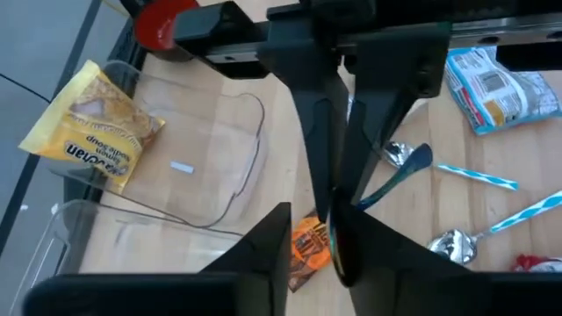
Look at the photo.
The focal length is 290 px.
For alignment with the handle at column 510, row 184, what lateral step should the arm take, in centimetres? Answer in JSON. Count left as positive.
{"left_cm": -28.7}
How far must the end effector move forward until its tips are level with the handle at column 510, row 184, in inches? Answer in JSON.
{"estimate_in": 9.5}
